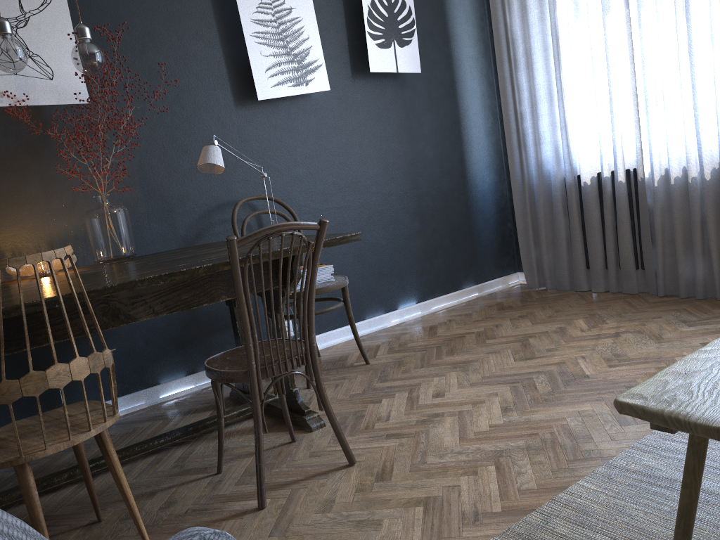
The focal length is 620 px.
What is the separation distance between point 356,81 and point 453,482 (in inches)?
103

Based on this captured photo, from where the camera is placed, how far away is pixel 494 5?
4.08 m

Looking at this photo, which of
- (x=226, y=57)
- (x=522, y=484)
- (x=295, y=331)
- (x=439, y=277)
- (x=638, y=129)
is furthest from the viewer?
(x=439, y=277)

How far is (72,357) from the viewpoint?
283 centimetres

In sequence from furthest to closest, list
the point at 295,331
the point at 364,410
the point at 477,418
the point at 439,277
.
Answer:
the point at 439,277, the point at 364,410, the point at 477,418, the point at 295,331

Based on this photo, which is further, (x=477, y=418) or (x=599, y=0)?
(x=599, y=0)

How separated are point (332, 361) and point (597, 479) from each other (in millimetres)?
1788

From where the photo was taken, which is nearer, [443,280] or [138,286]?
[138,286]

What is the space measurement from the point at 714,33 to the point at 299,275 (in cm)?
242

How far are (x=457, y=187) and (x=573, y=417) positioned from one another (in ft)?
7.80

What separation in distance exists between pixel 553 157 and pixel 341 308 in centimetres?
166

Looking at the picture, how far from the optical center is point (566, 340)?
302 cm

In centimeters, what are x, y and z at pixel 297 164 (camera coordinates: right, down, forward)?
(-35, -65, 350)

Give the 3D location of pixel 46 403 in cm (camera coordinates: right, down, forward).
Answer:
(-139, 55, 278)

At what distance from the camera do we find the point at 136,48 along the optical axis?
2.96 metres

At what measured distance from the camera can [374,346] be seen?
11.4ft

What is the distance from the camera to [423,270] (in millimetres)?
4083

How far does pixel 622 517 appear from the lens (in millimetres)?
1512

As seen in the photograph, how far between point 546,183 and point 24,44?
3.04 meters

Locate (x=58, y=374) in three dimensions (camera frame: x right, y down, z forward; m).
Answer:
(-0.74, 0.23, 1.52)

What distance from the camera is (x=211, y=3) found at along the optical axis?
317 cm

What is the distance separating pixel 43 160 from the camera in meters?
2.74

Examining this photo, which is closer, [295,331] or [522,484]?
[522,484]
